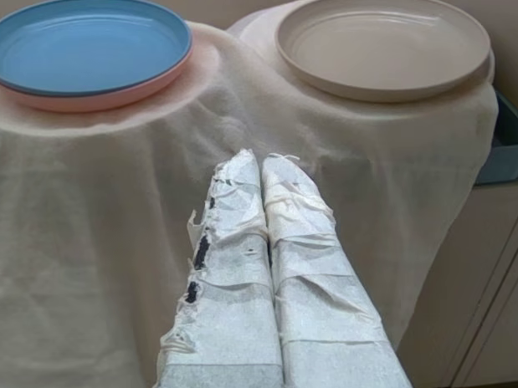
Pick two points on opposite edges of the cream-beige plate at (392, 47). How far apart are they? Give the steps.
Physical span: about 20.2 cm
Opposite edges: (277, 47), (490, 47)
Span in the image = 490 - 277 = 213 px
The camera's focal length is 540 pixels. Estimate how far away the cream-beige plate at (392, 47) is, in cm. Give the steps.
Distance = focal length * physical span / span in the image = 540 * 20.2 / 213 = 51.2 cm
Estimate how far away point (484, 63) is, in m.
0.487
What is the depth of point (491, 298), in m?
0.608
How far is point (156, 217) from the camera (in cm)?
46.0
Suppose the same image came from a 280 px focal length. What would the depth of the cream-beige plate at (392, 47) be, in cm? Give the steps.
Distance = focal length * physical span / span in the image = 280 * 20.2 / 213 = 26.6 cm
